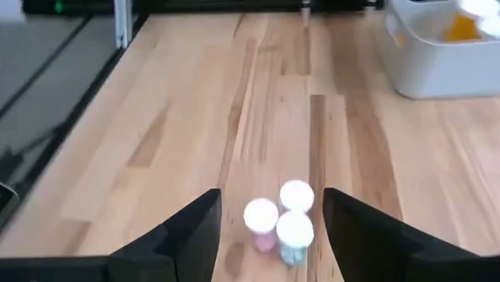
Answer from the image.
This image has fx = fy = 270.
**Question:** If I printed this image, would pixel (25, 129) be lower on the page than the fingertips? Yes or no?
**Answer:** No.

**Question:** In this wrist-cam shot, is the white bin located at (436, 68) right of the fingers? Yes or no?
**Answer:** Yes

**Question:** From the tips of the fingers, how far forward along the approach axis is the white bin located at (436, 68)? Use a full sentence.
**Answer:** Ignoring sideways offset, the white bin located at (436, 68) is ahead of the fingertips along the approach axis by 21.5 centimetres.

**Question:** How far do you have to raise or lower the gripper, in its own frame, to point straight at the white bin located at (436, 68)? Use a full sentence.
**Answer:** The up/down move of the end effector in its own frame that lines it up with the white bin located at (436, 68) is 3.7 centimetres up.

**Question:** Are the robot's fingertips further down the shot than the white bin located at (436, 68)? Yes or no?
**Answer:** Yes.

